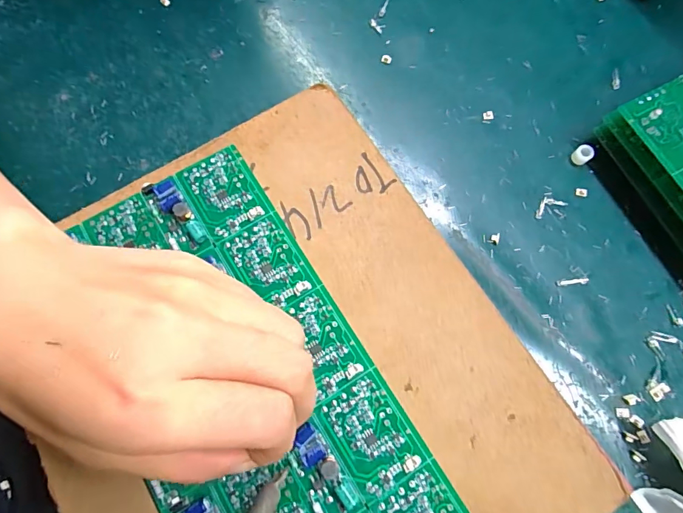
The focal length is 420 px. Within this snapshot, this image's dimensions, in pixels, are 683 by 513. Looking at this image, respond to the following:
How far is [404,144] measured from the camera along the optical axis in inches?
10.06

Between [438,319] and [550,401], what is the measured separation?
0.064 meters

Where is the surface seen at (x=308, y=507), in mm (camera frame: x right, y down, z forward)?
(-14, 104, 174)

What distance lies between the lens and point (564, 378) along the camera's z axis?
0.216m

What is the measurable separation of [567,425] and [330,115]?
20.0 cm

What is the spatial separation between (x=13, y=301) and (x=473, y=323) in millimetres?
183

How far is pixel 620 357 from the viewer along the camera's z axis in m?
0.220

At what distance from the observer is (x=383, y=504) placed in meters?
0.175

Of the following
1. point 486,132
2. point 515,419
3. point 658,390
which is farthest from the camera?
point 486,132

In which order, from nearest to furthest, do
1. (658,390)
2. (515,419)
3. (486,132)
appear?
(515,419)
(658,390)
(486,132)

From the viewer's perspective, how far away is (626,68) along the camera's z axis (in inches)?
10.65

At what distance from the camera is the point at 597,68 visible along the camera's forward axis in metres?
0.273

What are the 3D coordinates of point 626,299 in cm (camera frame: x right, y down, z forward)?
(15.5, 2.3, 22.9)

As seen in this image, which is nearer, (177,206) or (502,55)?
(177,206)

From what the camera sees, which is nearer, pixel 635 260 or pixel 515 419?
pixel 515 419

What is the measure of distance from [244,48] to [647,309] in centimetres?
28.5

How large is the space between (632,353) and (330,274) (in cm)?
16.4

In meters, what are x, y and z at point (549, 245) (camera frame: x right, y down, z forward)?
(0.118, -0.006, 0.238)

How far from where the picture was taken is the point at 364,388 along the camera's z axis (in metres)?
0.188

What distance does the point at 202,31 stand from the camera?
0.277 metres

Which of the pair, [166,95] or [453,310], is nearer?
[453,310]

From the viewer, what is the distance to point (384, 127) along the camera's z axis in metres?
0.260

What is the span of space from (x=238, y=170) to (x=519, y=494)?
0.666 feet
